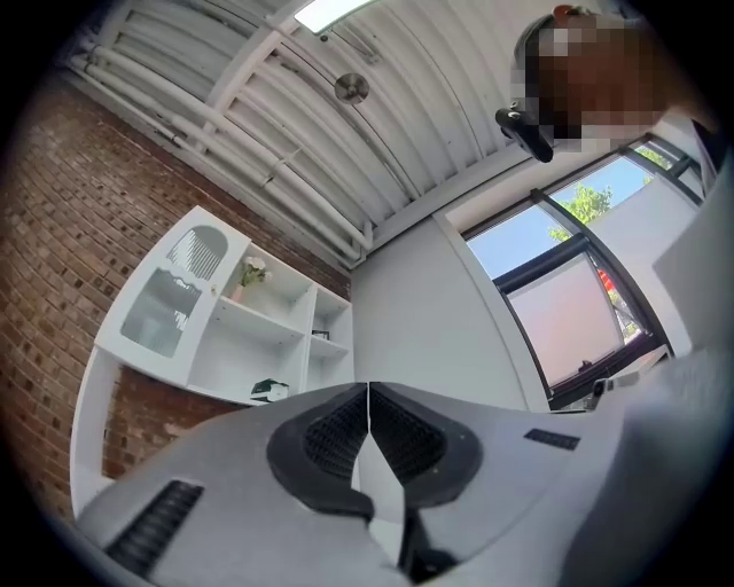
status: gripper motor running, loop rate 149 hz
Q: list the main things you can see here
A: a gripper, a white cabinet with shelves, flowers in a vase, a brick wall, a white ceiling with pipes, windows and a person.
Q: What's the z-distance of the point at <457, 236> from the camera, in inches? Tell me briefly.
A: The depth of the point at <457, 236> is 50.5 inches.
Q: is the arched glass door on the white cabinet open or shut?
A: the cabinet door is shut.
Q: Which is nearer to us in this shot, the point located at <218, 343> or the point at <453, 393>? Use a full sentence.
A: In the comparison between the point located at <218, 343> and the point at <453, 393>, the closer to the camera is the point located at <218, 343>.
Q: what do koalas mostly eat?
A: koalas mostly eat eucalyptus leaves.
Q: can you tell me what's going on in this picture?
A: it's a fisheye view looking up past a gripper in a room with a brick wall, a white cabinet, windows and a person at the upper right whose face is blurred out.
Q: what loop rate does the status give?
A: 149 hz
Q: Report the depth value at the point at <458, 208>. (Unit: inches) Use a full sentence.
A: The z-distance from the camera to the point at <458, 208> is 56.3 inches.
